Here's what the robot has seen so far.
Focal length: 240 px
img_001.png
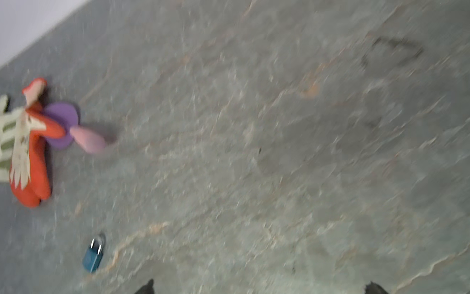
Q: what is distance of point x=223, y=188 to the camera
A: 0.27 metres.
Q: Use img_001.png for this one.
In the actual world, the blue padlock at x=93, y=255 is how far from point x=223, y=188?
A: 0.22 metres.
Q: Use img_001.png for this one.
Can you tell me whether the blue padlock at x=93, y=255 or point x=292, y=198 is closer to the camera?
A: Point x=292, y=198.
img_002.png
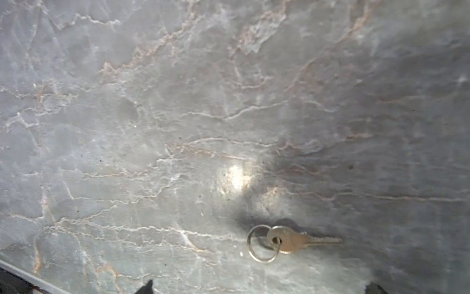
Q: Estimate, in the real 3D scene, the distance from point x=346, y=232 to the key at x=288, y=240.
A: 0.03 metres.
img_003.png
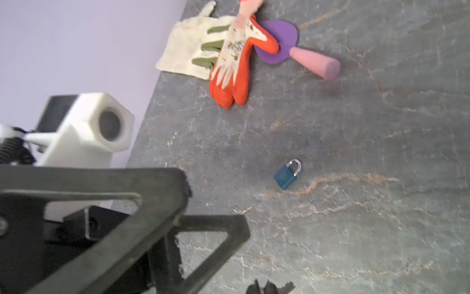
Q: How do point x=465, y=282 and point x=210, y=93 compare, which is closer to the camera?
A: Point x=465, y=282.
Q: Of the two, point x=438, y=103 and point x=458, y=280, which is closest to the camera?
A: Point x=458, y=280.
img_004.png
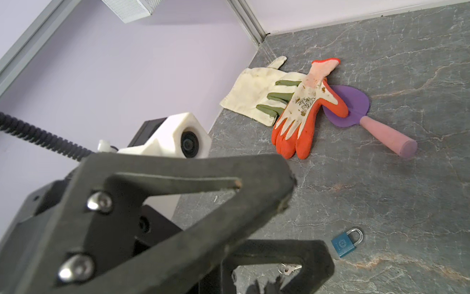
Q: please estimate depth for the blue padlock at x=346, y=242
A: 0.31 metres.
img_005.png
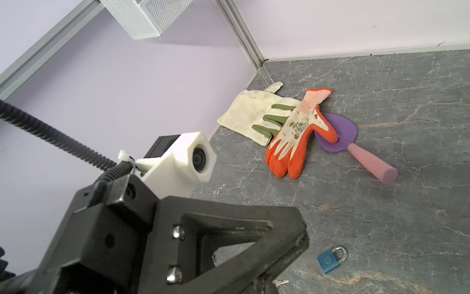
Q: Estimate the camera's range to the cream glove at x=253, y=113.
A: 0.66 metres.
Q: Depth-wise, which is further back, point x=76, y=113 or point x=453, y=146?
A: Point x=76, y=113.
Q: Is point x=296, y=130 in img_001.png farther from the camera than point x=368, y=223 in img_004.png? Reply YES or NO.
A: NO.
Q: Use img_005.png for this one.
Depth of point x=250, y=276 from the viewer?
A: 0.11 metres.
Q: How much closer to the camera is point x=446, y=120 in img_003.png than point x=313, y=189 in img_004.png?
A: 0.16 metres.
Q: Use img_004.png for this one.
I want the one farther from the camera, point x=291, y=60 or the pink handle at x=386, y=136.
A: Point x=291, y=60.
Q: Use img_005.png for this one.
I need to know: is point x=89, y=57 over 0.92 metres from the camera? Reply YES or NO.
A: NO.
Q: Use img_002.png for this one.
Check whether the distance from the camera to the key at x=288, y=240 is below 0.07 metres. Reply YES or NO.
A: NO.
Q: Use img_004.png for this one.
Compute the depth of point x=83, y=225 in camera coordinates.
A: 0.08 metres.
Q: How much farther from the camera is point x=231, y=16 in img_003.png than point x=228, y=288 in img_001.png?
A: 0.29 metres.
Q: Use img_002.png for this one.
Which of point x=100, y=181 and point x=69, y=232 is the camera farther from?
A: Point x=69, y=232.
